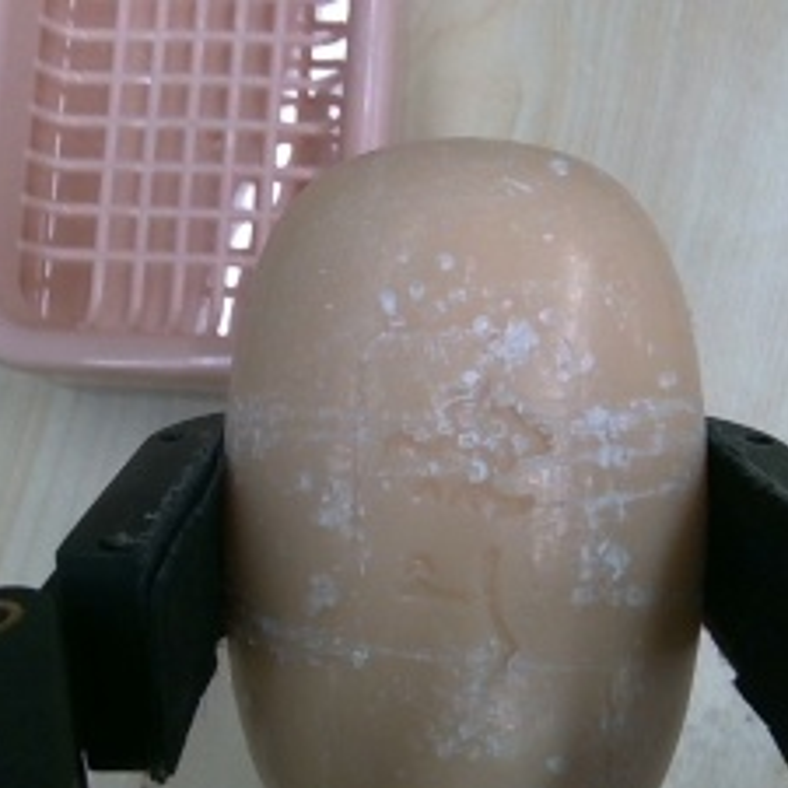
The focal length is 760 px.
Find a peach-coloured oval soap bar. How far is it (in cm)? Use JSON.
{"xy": [467, 404], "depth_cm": 7.3}
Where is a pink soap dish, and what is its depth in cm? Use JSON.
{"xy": [159, 113], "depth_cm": 16.4}
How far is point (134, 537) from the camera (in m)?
0.068
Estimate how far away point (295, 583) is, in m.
0.076
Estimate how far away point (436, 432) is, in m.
0.073
